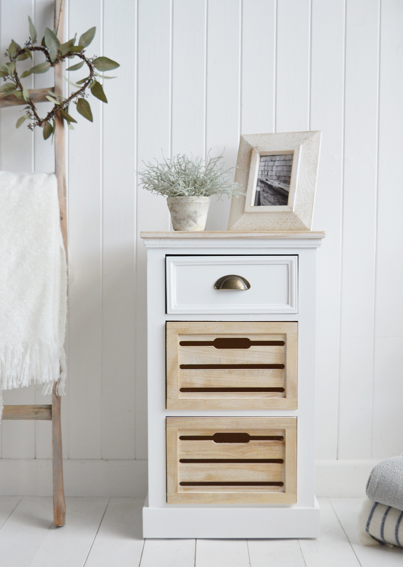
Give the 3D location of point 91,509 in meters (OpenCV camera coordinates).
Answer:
(-0.34, 0.70, 1.47)

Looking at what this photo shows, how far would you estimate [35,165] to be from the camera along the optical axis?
1552mm

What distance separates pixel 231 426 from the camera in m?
1.26

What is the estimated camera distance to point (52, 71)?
5.02 ft

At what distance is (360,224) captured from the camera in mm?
1556

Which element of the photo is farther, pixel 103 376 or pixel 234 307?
pixel 103 376

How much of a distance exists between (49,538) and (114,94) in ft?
4.38

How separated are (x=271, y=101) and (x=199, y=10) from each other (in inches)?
14.6

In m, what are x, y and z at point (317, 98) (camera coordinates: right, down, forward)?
(0.38, -0.60, 1.53)

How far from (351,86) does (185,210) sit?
73cm

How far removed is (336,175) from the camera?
5.07 ft

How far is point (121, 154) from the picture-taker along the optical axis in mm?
1544

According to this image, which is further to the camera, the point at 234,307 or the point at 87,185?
the point at 87,185

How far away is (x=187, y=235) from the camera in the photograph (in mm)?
1226

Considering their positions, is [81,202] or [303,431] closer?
[303,431]

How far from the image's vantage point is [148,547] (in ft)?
4.09

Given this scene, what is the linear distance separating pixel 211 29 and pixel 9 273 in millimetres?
992

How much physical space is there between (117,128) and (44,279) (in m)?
0.56

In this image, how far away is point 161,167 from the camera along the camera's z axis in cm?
153

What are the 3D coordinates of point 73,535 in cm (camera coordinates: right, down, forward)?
(-35, 69, 132)

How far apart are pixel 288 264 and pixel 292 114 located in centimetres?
58
